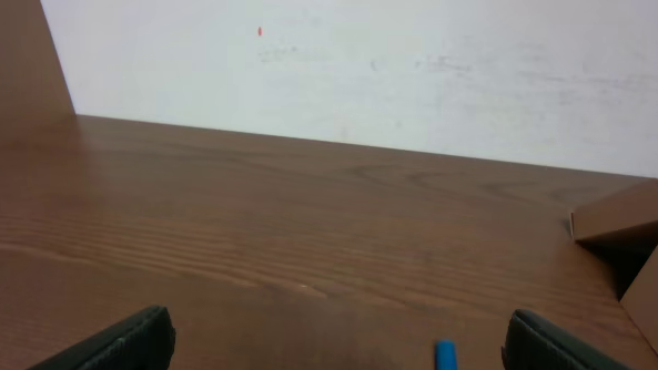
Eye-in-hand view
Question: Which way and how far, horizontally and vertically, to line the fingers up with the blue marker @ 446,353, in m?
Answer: Shift it 0.084 m right and 0.152 m down.

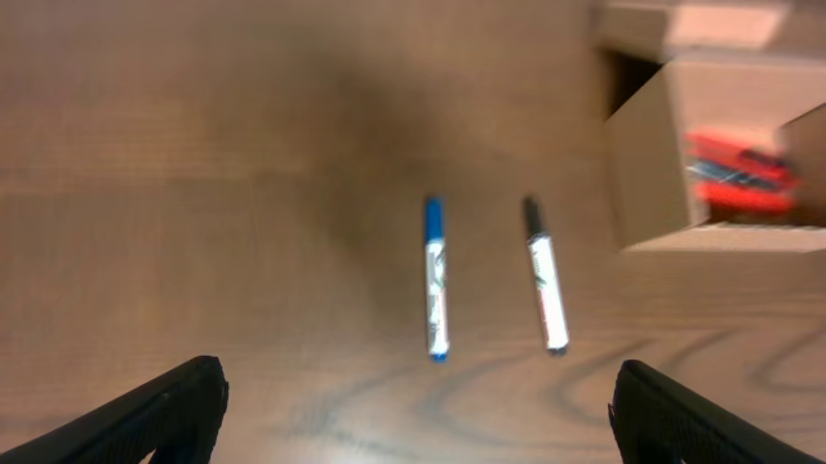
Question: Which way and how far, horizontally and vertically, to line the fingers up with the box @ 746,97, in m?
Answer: Shift it 0.294 m right and 0.018 m up.

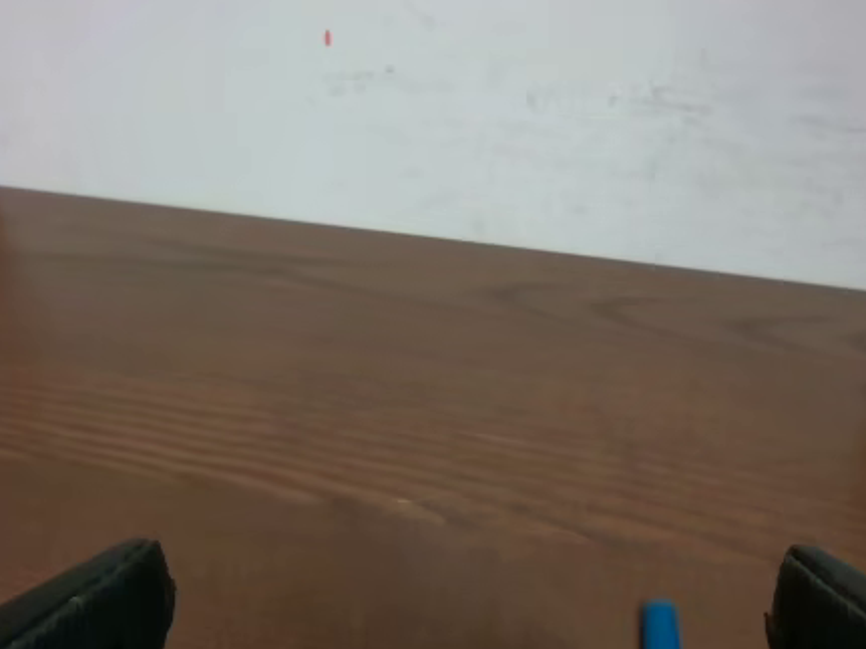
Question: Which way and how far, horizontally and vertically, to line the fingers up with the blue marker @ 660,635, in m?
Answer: Shift it 0.080 m right and 0.153 m down.

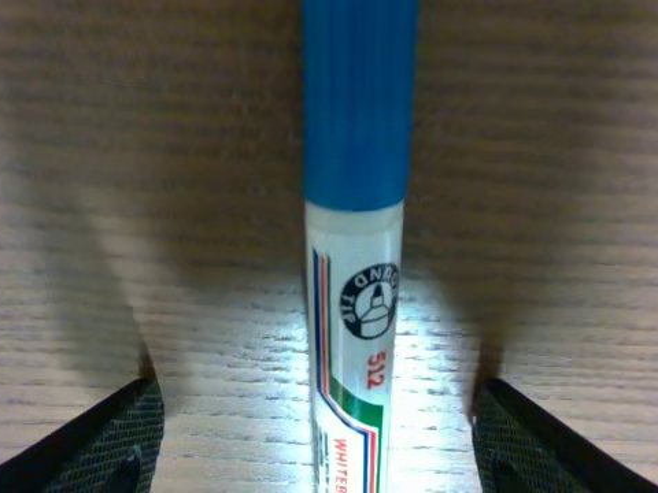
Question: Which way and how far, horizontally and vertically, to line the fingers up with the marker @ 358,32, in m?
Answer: Shift it 0.007 m right and 0.072 m up.

